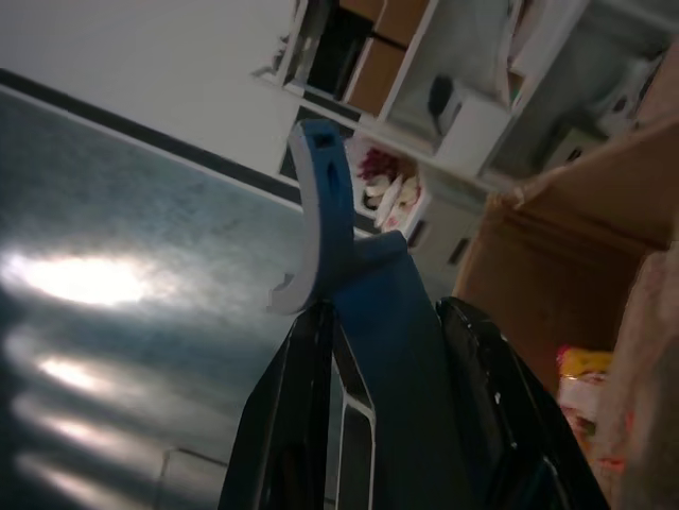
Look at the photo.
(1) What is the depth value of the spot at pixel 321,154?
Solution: 9.4cm
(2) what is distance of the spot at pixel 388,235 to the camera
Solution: 11.9cm
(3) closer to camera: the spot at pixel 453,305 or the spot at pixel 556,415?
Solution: The spot at pixel 556,415
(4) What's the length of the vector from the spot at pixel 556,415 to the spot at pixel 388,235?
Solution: 6.2cm
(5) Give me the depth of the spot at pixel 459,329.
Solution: 9.6cm
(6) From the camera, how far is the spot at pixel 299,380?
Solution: 7.7cm
